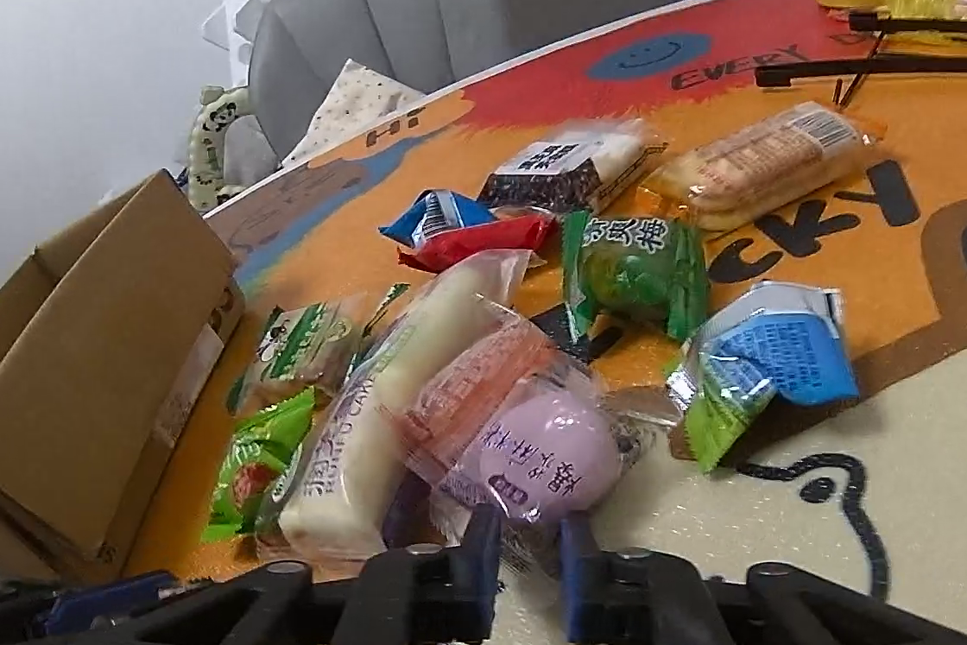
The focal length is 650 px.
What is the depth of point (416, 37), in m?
0.987
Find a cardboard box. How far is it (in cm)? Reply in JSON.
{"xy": [26, 463], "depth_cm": 19.3}
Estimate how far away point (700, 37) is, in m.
0.432
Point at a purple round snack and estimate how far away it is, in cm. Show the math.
Pixel: (549, 455)
Endpoints: (490, 491), (609, 424)
Size in the image = √((609 - 490)² + (491 - 424)²) = 137 px
Real size ≈ 3.7 cm
Distance = focal length · real size / size in the image = 650 · 3.7 / 137 = 17.6 cm
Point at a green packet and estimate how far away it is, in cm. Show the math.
Pixel: (640, 268)
Endpoints: (564, 275), (707, 278)
Size in the image = √((707 - 564)² + (278 - 275)²) = 143 px
Real size ≈ 4.9 cm
Distance = focal length · real size / size in the image = 650 · 4.9 / 143 = 22.3 cm
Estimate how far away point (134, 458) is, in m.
0.247
